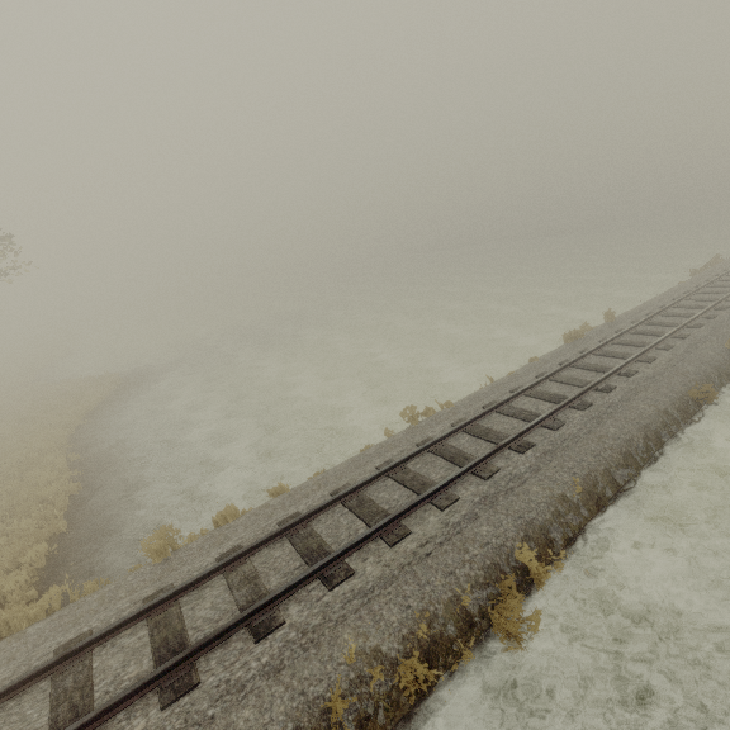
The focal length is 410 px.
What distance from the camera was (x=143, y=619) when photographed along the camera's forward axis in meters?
7.63

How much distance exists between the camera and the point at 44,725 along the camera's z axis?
246 inches

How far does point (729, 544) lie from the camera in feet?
26.4

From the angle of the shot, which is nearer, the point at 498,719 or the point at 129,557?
the point at 498,719

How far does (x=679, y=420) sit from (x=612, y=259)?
34.4 meters

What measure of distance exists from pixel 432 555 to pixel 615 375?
30.6 feet

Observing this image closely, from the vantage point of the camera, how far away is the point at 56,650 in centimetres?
739

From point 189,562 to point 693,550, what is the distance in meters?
10.5

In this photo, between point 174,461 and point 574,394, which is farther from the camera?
point 174,461

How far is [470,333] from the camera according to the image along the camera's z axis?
25.2 metres

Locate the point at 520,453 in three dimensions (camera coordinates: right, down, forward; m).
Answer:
(3.92, 2.21, 10.18)

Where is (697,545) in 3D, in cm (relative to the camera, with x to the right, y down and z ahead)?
(675, 365, 815)

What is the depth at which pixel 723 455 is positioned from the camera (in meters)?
10.5

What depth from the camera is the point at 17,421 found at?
2198 cm

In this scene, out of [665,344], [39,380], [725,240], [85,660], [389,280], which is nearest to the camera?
[85,660]

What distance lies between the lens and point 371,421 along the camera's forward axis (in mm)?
16055

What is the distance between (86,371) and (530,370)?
33.9 m

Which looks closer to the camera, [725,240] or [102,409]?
[102,409]

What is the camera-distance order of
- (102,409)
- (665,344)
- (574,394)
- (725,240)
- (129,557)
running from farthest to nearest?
1. (725,240)
2. (102,409)
3. (665,344)
4. (574,394)
5. (129,557)
